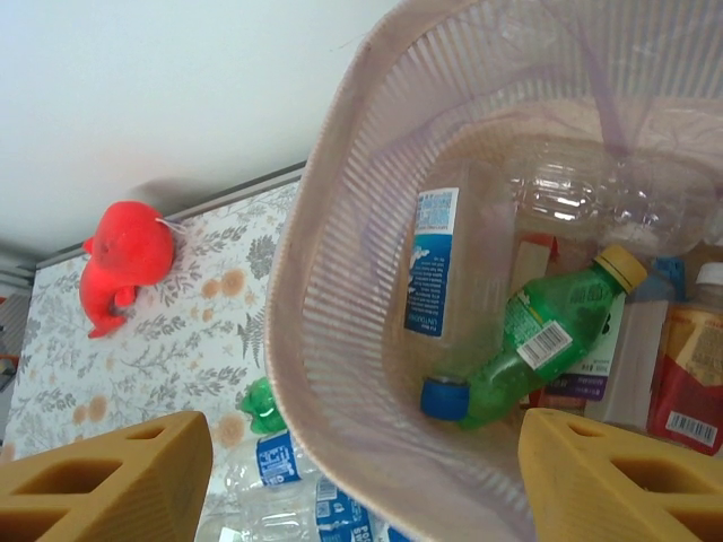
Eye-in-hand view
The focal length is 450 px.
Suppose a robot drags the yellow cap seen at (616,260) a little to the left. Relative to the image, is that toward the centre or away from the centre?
Toward the centre.

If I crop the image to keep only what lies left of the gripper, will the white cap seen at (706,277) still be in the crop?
No.

